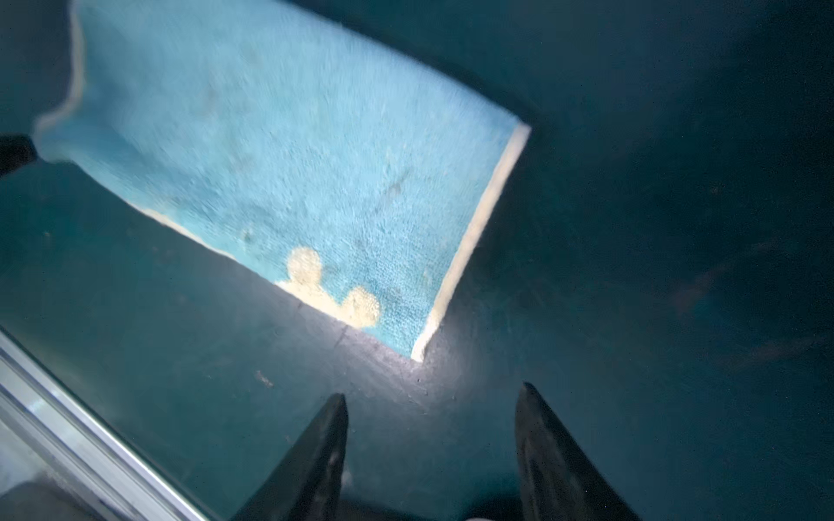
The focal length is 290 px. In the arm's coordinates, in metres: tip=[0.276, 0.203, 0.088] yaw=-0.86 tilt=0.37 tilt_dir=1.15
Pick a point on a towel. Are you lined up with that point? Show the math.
Towel: at (282, 138)
Going straight down, the gripper lands at: (435, 325)
Gap right in the picture ≈ -0.081 m
Gap up in the picture ≈ 0.094 m
Picture right, in the arm's axes = (cos(yaw), sin(yaw)) = (cos(-0.86), sin(-0.86)) = (0.652, -0.758)
Picture up, in the arm's axes = (-sin(yaw), cos(yaw)) = (0.758, 0.652)
Move = gap right × picture right + gap up × picture up = -0.081 × (0.652, -0.758) + 0.094 × (0.758, 0.652) = (0.018, 0.123) m
Goal = tip + move = (0.276, 0.203) + (0.018, 0.123) = (0.294, 0.326) m
Distance to move = √(0.018² + 0.123²) = 0.124 m
Lined up (within 0.02 m)? 0.124 ≥ 0.02, so no
